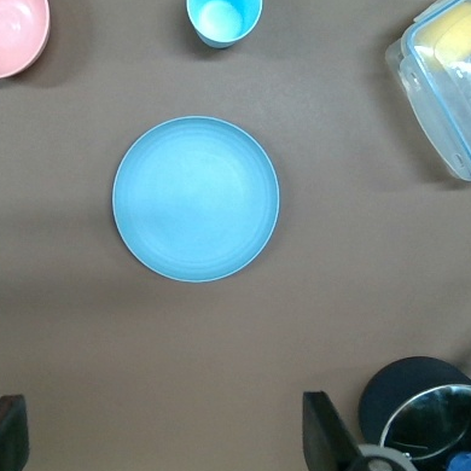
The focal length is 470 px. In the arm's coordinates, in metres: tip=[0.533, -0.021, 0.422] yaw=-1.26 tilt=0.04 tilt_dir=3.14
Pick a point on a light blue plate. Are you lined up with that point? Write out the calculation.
Light blue plate: at (196, 184)
Where the gripper would land: (190, 223)
Offset right in the picture ≈ 0.008 m
Offset up in the picture ≈ 0.049 m
Picture right, in the arm's axes = (cos(yaw), sin(yaw)) = (cos(-1.26), sin(-1.26)) = (0.306, -0.952)
Picture up, in the arm's axes = (-sin(yaw), cos(yaw)) = (0.952, 0.306)
Move = offset right × picture right + offset up × picture up = 0.008 × (0.306, -0.952) + 0.049 × (0.952, 0.306) = (0.049, 0.007) m
Goal = tip + move = (0.533, -0.021) + (0.049, 0.007) = (0.582, -0.014) m
Distance to move = √(0.049² + 0.007²) = 0.049 m
Lined up (within 0.02 m)? 0.049 ≥ 0.02, so no
